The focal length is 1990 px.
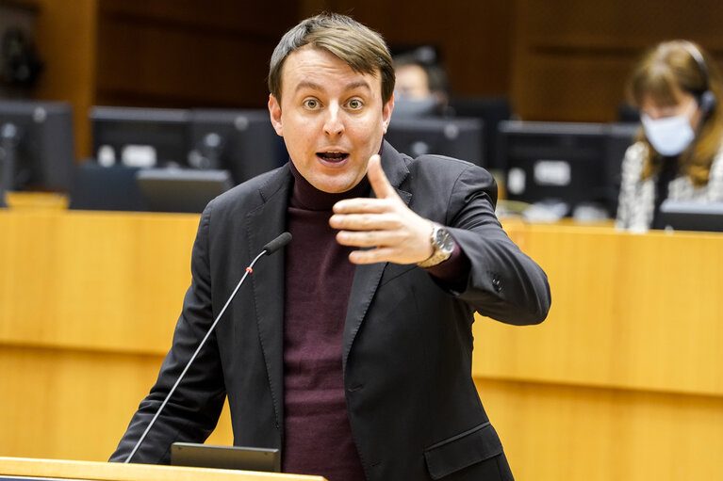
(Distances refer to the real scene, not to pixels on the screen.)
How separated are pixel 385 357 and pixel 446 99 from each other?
7.83m

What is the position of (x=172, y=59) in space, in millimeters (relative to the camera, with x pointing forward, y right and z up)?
(15422, -1463, 1405)

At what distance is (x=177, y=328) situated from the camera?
330 cm

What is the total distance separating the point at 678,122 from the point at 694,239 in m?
1.81

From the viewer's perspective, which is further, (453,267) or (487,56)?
(487,56)

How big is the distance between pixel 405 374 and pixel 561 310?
226cm

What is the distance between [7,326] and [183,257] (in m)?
0.65

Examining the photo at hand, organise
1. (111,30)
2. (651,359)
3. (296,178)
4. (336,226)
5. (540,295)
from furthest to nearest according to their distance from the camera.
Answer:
(111,30) → (651,359) → (296,178) → (540,295) → (336,226)

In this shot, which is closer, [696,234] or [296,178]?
[296,178]

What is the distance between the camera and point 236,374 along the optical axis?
3.16m

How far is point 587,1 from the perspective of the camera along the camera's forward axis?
1525 centimetres

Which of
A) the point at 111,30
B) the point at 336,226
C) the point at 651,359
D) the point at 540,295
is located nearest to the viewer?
the point at 336,226

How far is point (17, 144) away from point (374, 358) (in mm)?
6350

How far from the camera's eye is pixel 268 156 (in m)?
8.37

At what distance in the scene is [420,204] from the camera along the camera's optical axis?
3.05m

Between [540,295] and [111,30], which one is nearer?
[540,295]

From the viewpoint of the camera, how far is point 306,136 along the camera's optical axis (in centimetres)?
299

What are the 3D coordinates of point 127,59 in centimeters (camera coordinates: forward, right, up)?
(1469, -173, 134)

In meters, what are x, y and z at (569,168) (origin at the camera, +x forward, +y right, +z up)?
(8.76, 0.92, 0.32)

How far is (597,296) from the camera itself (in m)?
5.15

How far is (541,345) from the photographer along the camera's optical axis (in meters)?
5.21

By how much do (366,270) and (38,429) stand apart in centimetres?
311

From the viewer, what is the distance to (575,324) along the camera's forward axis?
5.17m
